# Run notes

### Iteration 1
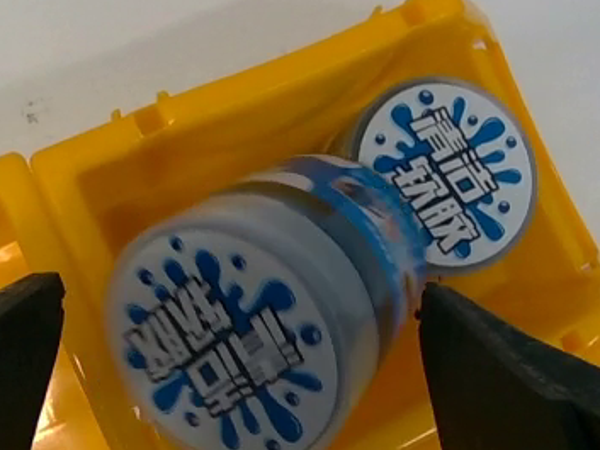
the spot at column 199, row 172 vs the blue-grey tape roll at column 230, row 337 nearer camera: the blue-grey tape roll at column 230, row 337
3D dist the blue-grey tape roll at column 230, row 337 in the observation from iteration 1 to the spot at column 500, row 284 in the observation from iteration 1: 16.4 cm

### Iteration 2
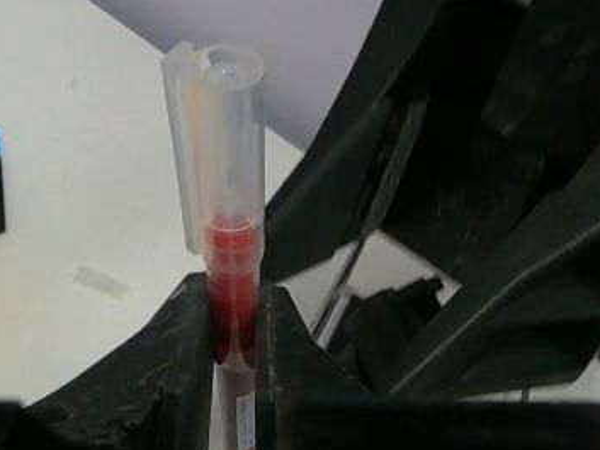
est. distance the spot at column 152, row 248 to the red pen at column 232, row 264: 49.2 cm
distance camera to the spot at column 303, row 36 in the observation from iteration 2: 72.7 cm
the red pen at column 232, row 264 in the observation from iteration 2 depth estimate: 11.9 cm

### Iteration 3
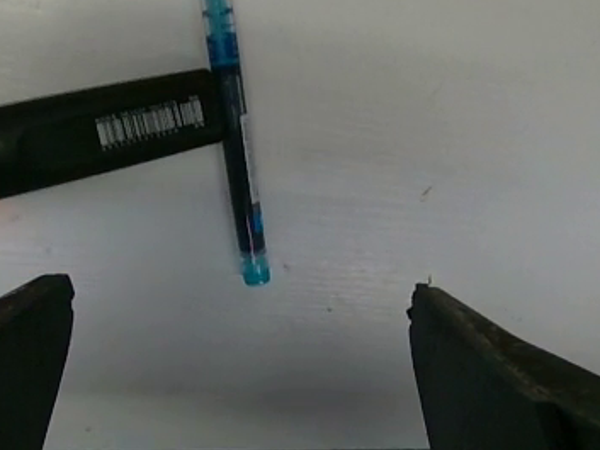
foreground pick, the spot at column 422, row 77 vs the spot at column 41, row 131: the spot at column 41, row 131
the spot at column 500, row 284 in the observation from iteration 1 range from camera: 27.7 cm

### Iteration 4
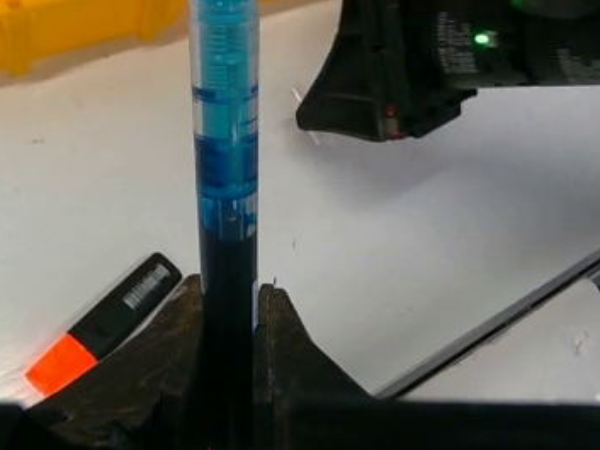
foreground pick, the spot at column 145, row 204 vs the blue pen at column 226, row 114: the blue pen at column 226, row 114
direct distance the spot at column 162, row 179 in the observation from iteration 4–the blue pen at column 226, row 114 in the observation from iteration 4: 34.6 cm
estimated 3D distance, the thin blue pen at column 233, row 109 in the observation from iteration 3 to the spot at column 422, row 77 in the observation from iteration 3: 7.0 cm
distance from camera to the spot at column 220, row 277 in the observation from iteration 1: 14.3 cm
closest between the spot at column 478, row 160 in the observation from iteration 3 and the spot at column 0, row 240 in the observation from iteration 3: the spot at column 0, row 240 in the observation from iteration 3
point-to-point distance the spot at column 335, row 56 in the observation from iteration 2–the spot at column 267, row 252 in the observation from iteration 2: 58.6 cm
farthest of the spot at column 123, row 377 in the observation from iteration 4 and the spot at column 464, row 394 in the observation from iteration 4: the spot at column 464, row 394 in the observation from iteration 4
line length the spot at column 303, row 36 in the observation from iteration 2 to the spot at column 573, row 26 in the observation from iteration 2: 57.9 cm
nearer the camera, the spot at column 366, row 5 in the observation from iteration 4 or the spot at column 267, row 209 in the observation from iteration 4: the spot at column 366, row 5 in the observation from iteration 4
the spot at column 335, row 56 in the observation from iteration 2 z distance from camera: 72.7 cm
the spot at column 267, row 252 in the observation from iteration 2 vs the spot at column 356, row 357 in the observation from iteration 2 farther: the spot at column 356, row 357 in the observation from iteration 2
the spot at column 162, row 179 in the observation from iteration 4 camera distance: 43.0 cm
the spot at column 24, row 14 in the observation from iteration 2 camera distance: 69.2 cm
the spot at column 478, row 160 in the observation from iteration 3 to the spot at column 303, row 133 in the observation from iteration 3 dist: 6.9 cm
